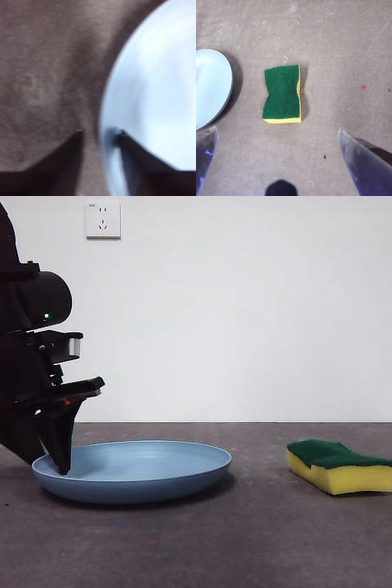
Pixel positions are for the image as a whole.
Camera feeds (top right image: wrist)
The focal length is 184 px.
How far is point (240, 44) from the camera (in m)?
0.44
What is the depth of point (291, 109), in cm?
30.5
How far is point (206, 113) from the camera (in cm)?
39.4
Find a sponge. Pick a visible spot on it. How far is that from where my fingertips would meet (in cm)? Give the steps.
Where the fingertips would meet: at (278, 133), depth ≈ 13.4 cm
Sponge: at (282, 93), depth ≈ 31.8 cm
Forward = object depth − fingertip depth = 31.8 − 13.4 = 18.4 cm
Right of the fingertips ≈ 0.8 cm
Down from the fingertips ≈ -3.2 cm
Straight-line distance = √(forward² + right² + down²) = √(18.4² + 0.8² + (-3.2)²) = 18.7 cm
